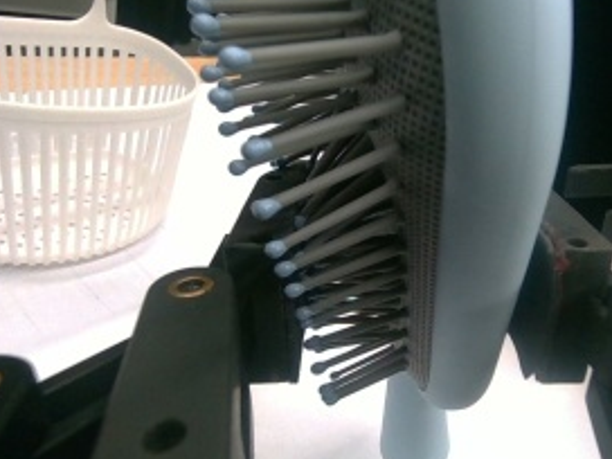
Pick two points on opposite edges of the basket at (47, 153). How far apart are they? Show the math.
True span ≈ 12.8 cm
Opposite edges: (47, 21), (47, 262)
Span in the image = 262 - 21 = 241 px
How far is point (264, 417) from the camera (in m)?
0.23
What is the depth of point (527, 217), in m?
0.07
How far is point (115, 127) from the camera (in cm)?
22.0
